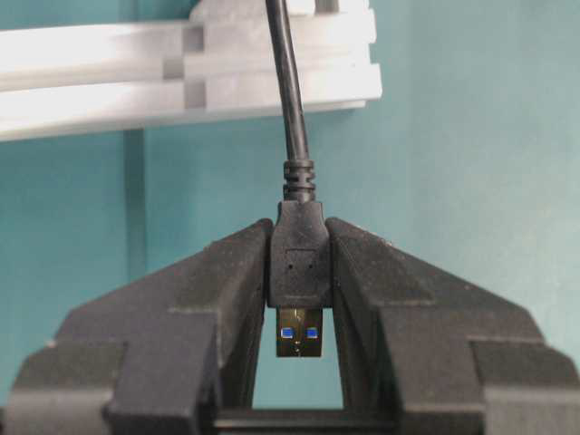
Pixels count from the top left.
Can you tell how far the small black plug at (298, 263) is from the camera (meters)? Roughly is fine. 0.13 m.
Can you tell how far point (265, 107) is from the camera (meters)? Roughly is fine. 0.19 m.
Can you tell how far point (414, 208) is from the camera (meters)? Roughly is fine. 0.23 m.
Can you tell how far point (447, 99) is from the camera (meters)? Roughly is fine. 0.23 m.
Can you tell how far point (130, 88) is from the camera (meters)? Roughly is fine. 0.18 m.
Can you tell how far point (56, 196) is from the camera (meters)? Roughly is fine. 0.21 m.
